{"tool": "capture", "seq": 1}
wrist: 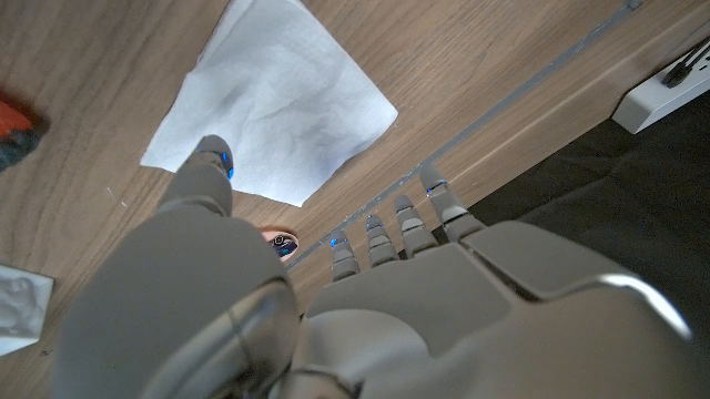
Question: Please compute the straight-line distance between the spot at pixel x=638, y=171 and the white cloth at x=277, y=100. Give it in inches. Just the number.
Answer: 21.9

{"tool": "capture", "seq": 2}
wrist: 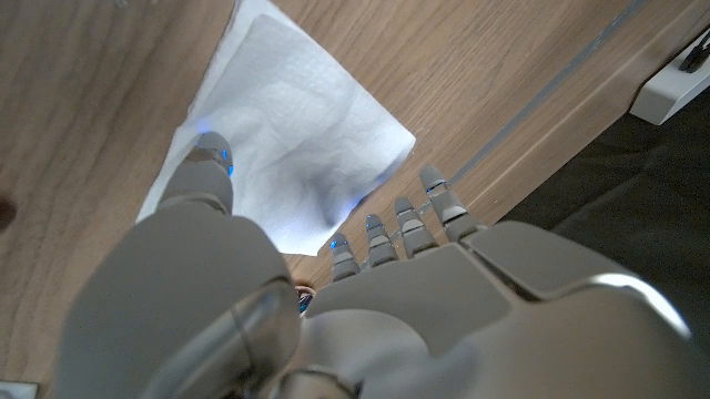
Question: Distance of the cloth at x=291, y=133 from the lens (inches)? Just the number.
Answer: 5.9

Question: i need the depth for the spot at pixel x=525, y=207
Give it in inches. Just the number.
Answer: 18.1

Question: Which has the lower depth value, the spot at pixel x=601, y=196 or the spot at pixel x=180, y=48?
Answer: spot at pixel x=180, y=48

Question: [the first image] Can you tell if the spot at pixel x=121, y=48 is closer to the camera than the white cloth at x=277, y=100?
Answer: Yes.

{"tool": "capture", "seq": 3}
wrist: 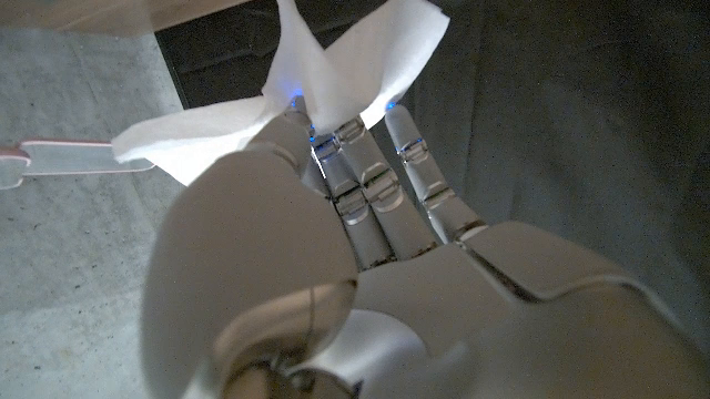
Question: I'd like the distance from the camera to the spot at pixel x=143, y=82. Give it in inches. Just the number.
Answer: 30.8

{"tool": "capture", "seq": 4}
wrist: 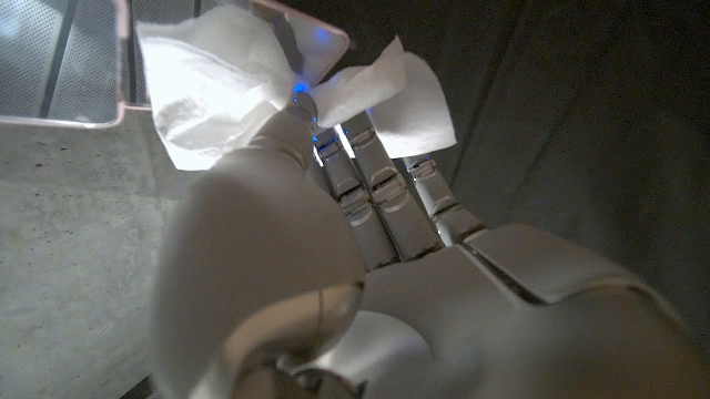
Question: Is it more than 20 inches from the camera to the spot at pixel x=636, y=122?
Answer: No.

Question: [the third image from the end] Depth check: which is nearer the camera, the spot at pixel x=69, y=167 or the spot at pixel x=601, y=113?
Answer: spot at pixel x=69, y=167

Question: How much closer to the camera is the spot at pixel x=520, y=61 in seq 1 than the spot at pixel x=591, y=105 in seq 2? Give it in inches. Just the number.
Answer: 3.4

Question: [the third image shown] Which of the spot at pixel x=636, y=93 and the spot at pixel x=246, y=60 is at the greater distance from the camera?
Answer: spot at pixel x=246, y=60

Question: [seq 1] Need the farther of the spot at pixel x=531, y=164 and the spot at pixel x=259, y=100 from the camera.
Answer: spot at pixel x=531, y=164

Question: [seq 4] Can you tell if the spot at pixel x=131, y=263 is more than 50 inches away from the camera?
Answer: No.

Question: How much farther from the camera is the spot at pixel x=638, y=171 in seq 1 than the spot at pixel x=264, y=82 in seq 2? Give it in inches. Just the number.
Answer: 10.6

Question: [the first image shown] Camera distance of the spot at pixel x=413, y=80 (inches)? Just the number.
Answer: 8.3

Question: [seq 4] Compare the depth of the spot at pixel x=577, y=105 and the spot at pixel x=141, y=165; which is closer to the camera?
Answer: spot at pixel x=577, y=105

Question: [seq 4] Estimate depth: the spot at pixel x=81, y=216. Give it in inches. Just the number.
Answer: 26.8

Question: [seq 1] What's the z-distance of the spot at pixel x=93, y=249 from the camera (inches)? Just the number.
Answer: 8.9

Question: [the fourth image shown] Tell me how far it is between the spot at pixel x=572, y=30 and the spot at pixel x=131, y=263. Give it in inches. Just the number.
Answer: 47.9

